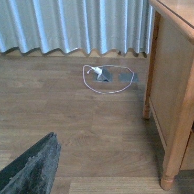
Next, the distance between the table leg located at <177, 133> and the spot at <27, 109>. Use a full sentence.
The actual distance between the table leg located at <177, 133> and the spot at <27, 109> is close to 78.1 cm.

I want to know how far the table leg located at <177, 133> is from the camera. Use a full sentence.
The distance from the camera to the table leg located at <177, 133> is 48.8 cm.

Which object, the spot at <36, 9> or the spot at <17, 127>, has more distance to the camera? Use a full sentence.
When the spot at <36, 9> and the spot at <17, 127> are compared by camera distance, the farther is the spot at <36, 9>.

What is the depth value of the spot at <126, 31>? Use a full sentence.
The depth of the spot at <126, 31> is 149.0 cm.

